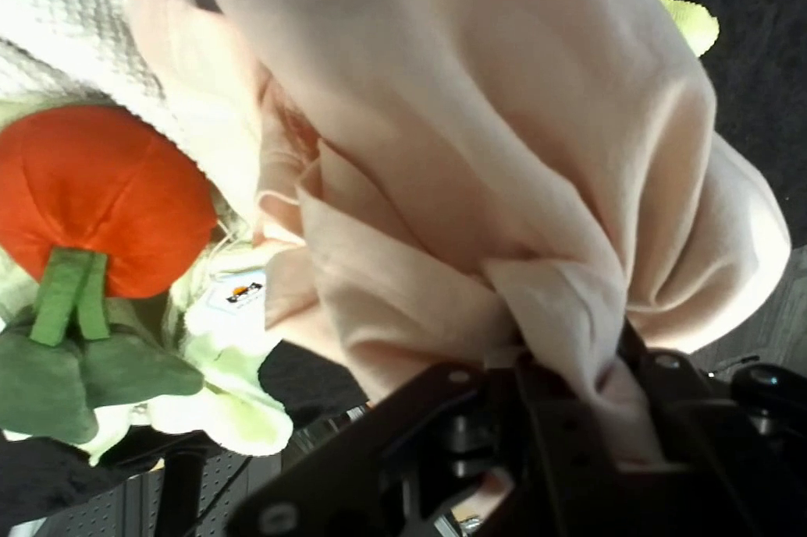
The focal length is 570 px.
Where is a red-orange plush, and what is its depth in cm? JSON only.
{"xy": [85, 183], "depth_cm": 20.2}
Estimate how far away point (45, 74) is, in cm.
20.1
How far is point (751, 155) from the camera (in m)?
0.428
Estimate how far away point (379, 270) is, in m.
0.146
